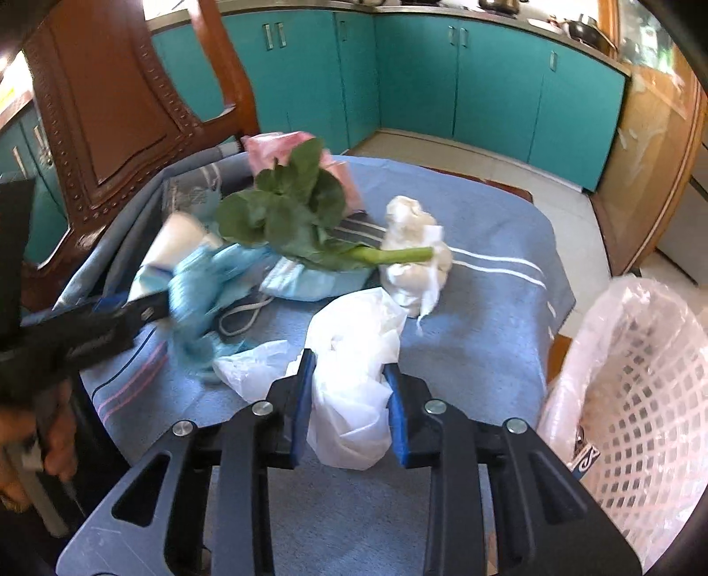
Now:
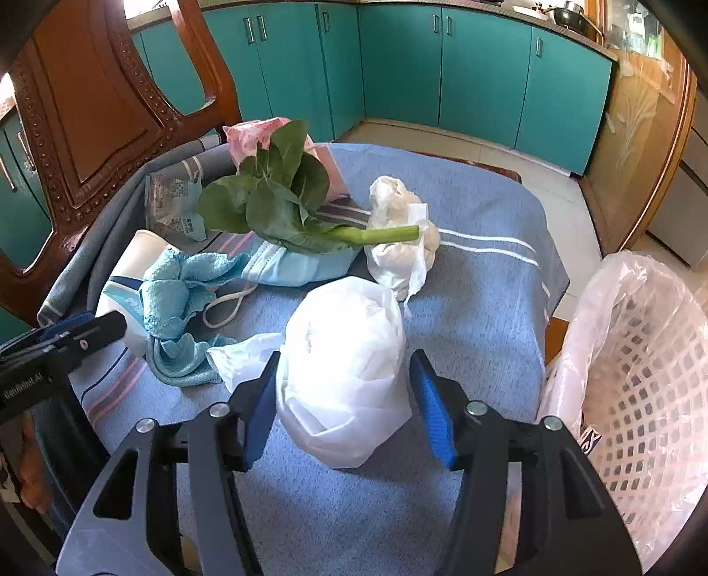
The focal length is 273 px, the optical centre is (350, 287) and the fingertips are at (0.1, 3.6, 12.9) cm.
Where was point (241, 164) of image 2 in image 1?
[258, 175]
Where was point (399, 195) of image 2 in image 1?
[415, 216]
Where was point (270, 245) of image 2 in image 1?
[288, 261]
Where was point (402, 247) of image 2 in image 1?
[416, 268]
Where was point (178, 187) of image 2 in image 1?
[196, 194]
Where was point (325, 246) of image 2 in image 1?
[341, 265]
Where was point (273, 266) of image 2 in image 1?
[291, 282]
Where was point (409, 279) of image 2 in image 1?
[422, 298]
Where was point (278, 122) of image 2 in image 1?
[297, 138]
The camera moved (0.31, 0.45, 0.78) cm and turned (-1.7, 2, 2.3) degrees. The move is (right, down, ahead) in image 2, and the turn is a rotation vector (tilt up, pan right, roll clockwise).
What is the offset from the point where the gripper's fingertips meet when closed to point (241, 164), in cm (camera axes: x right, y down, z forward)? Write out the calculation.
Match in image 1: (258, 175)
Lens distortion: too large to triangulate
Estimated depth ≈ 18.2 cm
Right of the camera ≈ -8.3 cm
Down from the camera ≈ -9.4 cm
Offset = (right, down, depth) − fingertips = (-8.3, -9.4, 18.2) − (0.1, 3.6, 12.9) = (-8.4, -13.0, 5.3) cm
Is that point where the fingertips would close? no
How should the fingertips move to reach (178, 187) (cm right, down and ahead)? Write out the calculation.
Match in image 1: (196, 194)
Lens distortion: too large to triangulate
Estimated depth ≈ 21.3 cm
Right of the camera ≈ -16.7 cm
Down from the camera ≈ -9.7 cm
Offset = (right, down, depth) − fingertips = (-16.7, -9.7, 21.3) − (0.1, 3.6, 12.9) = (-16.8, -13.3, 8.4) cm
Is that point where the fingertips would close? no
